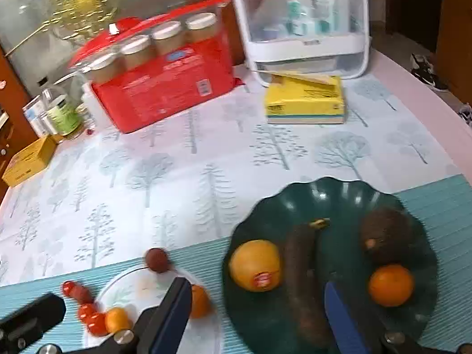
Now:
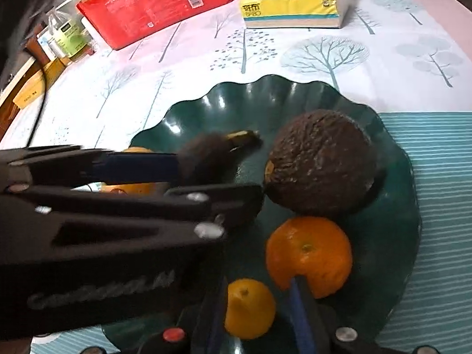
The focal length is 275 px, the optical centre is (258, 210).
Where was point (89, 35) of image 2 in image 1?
[87, 113]
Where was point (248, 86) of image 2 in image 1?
[311, 185]
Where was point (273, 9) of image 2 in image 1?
[293, 110]
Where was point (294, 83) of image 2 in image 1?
[344, 183]
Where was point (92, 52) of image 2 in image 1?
[89, 131]
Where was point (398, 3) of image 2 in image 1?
[373, 90]
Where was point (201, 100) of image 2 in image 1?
[278, 197]
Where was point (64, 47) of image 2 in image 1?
[60, 125]
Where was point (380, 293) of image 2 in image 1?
[428, 292]
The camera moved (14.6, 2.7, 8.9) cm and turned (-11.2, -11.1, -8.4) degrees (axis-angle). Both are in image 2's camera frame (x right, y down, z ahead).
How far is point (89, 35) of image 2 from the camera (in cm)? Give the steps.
Match in image 1: (87, 113)
Lens distortion: too large to triangulate
Depth ≈ 48.3 cm
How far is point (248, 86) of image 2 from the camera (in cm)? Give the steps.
Match in image 1: (311, 185)
Lens distortion: too large to triangulate
Depth ≈ 21.9 cm
